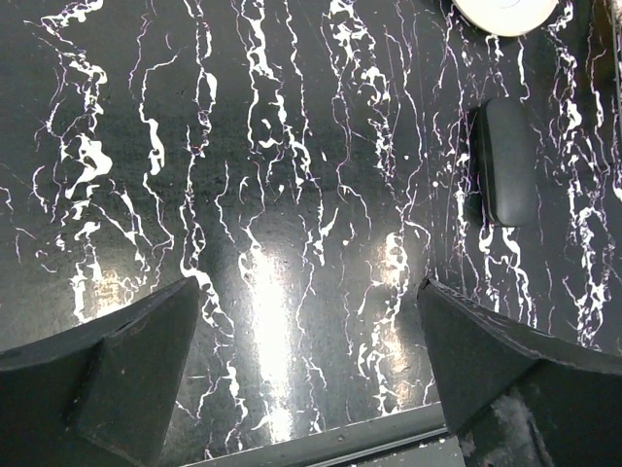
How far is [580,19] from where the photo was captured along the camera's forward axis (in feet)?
1.784

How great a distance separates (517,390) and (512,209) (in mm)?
425

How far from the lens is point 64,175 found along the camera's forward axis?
13.02 inches

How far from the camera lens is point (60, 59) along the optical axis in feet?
1.093

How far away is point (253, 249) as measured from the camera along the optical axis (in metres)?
0.381

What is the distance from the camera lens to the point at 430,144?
45.2cm

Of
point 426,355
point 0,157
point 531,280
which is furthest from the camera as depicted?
point 531,280

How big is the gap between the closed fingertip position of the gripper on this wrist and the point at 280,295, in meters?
0.244

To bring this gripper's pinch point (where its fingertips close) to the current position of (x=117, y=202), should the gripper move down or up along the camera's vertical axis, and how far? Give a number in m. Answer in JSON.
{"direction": "up", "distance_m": 0.050}

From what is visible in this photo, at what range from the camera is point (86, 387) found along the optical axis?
0.075 meters

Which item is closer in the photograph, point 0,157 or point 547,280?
point 0,157

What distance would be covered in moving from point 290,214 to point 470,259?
235 mm

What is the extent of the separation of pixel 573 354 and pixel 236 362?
1.103 ft

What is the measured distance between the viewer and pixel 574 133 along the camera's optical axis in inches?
20.90

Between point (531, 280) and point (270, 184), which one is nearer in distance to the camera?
point (270, 184)

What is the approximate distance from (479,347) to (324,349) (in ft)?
1.048

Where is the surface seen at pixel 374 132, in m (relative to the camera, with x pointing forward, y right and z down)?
(0.429, 0.071, -0.118)

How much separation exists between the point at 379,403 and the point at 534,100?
442 millimetres

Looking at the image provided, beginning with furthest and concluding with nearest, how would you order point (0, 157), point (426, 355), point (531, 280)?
point (531, 280) → point (426, 355) → point (0, 157)

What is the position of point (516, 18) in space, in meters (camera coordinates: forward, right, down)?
(0.485, 0.264, -0.282)

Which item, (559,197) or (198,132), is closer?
(198,132)

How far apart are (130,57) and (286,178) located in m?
0.184

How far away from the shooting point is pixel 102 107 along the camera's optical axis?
13.47 inches

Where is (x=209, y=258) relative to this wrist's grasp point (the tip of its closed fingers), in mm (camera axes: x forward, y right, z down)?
(218, -98, 1)

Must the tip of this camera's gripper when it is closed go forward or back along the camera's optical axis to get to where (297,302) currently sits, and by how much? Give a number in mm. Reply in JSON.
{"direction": "forward", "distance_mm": 244}

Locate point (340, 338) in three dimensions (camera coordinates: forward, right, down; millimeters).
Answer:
(407, 30, 108)

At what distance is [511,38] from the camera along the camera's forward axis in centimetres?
50.1
